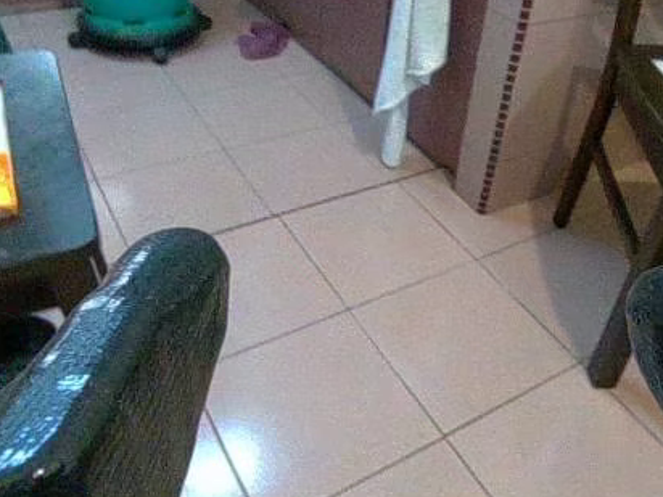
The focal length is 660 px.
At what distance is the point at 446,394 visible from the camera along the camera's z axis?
0.951 m

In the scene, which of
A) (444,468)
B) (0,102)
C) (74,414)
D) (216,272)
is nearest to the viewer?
(74,414)

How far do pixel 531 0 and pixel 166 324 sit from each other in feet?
3.428

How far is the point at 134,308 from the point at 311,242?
1.094 metres

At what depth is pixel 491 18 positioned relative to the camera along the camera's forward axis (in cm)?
105.9

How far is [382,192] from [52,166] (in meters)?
0.729

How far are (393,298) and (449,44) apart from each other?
0.481 m

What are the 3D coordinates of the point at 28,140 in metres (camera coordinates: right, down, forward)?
(-0.298, -0.108, 0.677)

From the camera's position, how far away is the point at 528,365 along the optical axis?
38.98 inches

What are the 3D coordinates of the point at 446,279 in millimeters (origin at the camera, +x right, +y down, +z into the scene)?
(199, 52, 1118)

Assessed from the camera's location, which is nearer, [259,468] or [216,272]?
[216,272]

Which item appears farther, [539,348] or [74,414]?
[539,348]

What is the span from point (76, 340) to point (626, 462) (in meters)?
0.961

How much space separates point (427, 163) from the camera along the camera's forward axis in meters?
1.355

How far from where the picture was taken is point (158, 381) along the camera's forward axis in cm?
7.5

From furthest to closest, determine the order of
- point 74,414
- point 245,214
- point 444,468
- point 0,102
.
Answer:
point 245,214, point 444,468, point 0,102, point 74,414

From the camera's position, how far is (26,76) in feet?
2.516

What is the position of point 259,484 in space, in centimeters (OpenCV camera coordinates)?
(-9.0, 30.2, 85.7)

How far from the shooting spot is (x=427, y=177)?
4.327 feet

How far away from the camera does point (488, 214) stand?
1244mm

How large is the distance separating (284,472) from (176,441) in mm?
831

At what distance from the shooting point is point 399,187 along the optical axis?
4.244 ft

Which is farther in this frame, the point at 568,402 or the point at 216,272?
the point at 568,402
